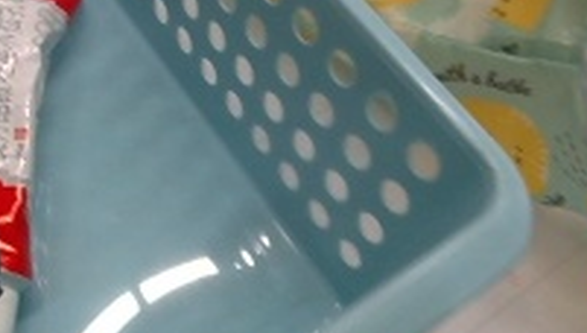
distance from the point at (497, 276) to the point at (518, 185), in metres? 0.02 metres
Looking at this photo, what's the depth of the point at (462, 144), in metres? 0.13 metres
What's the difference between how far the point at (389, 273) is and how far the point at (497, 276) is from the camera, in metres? 0.05 metres
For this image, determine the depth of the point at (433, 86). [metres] 0.14 metres
